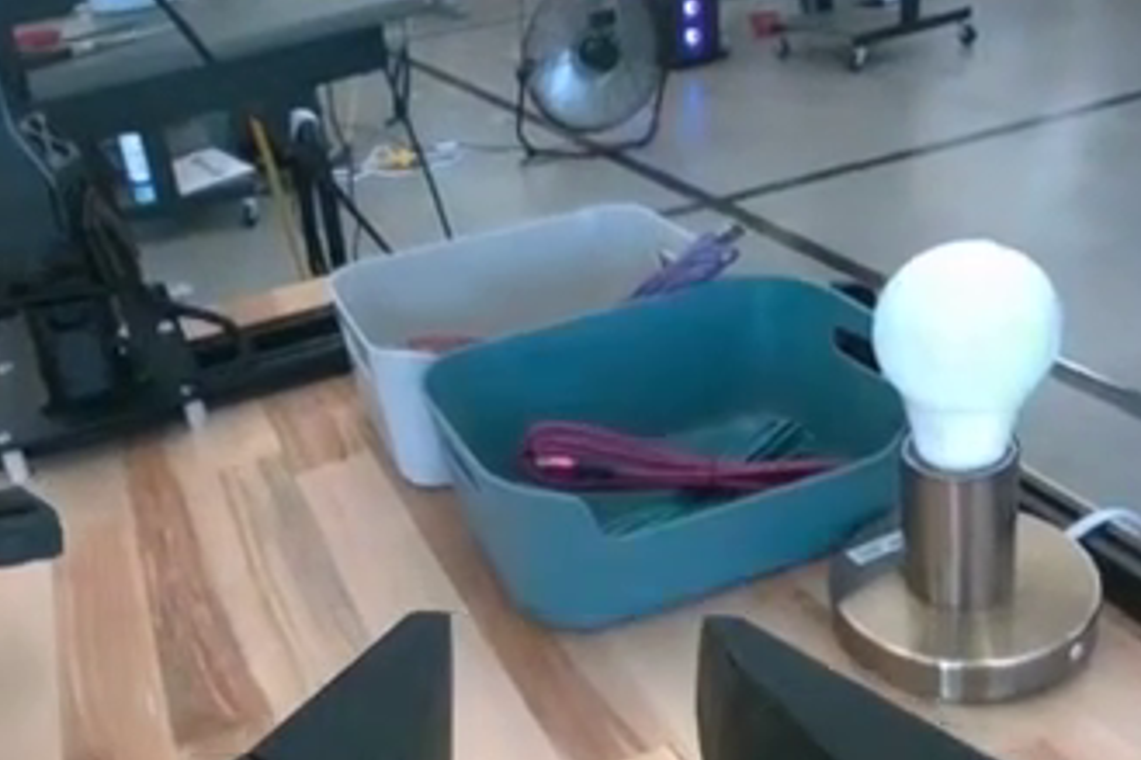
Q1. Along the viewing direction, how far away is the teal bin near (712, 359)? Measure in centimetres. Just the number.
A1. 56.8

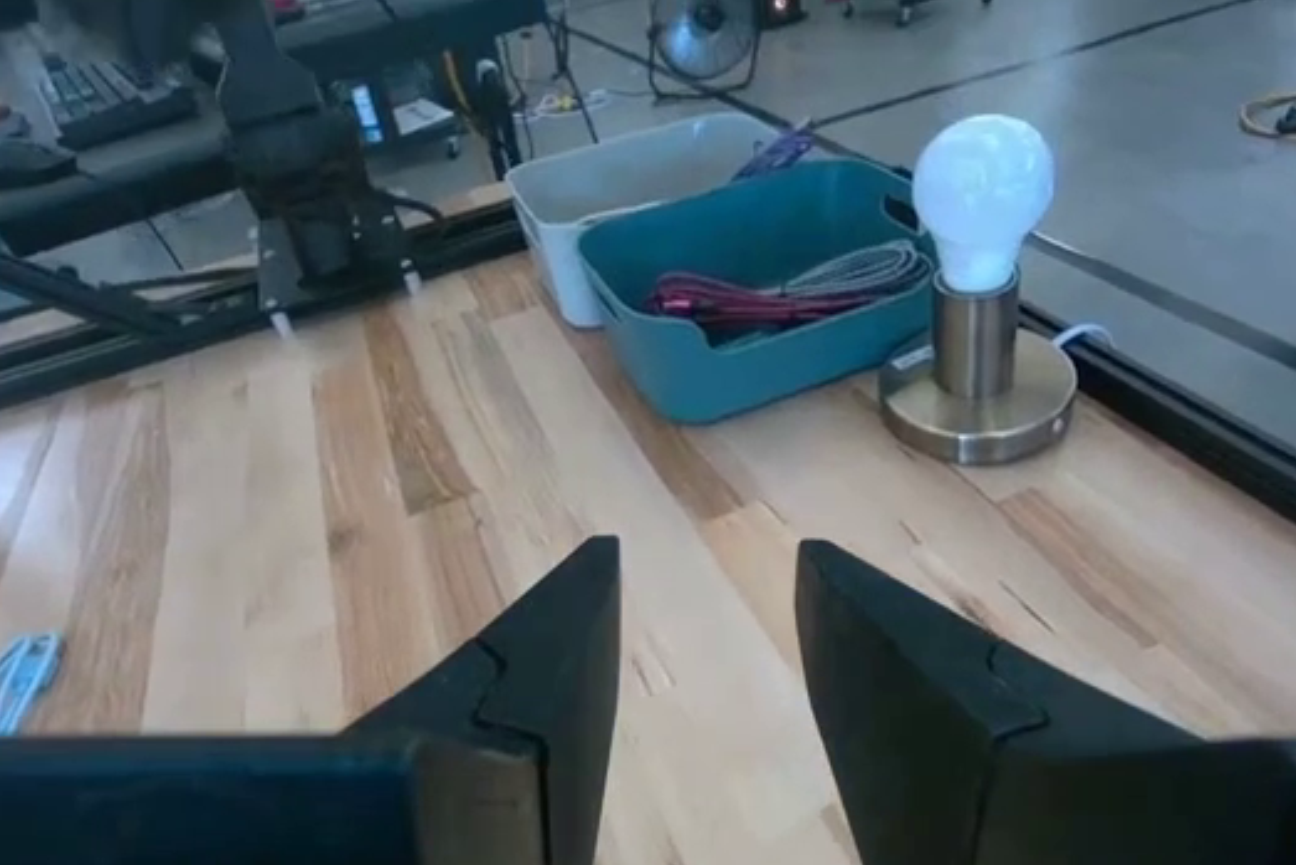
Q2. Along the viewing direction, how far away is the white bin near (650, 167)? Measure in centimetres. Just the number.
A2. 63.7

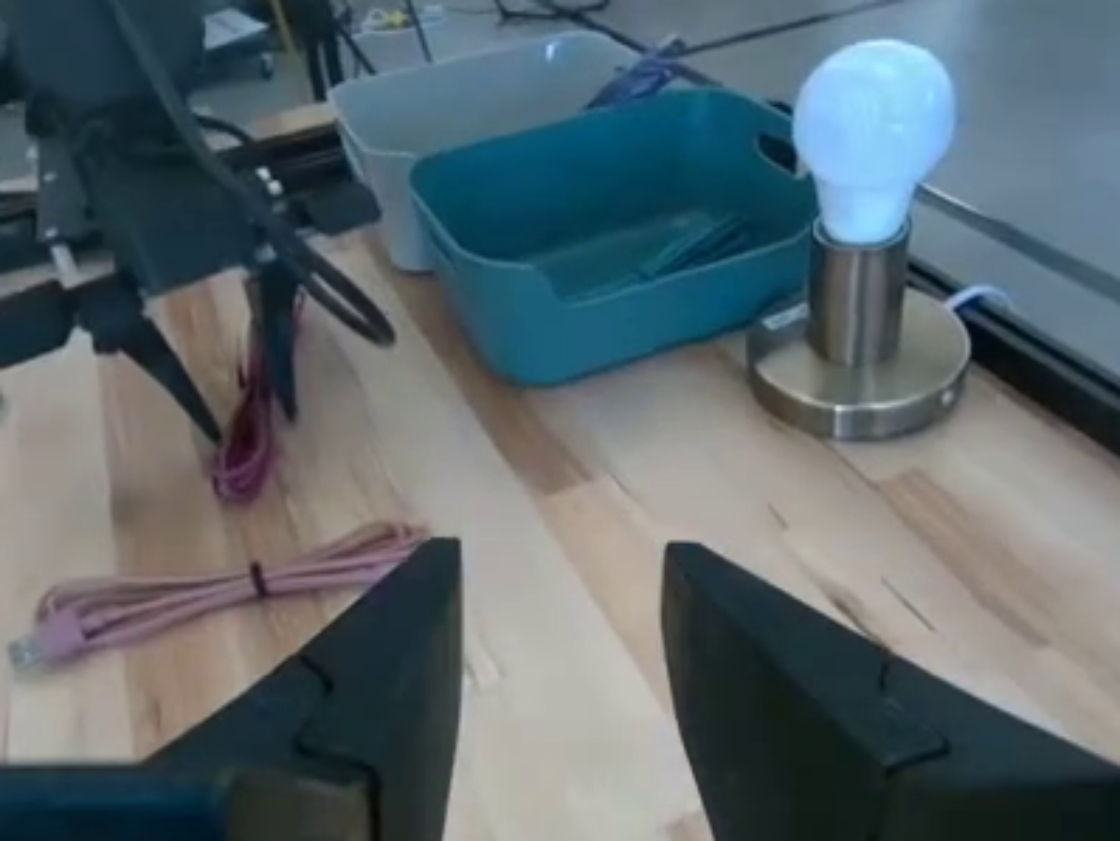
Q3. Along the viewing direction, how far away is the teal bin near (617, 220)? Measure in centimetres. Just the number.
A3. 55.0

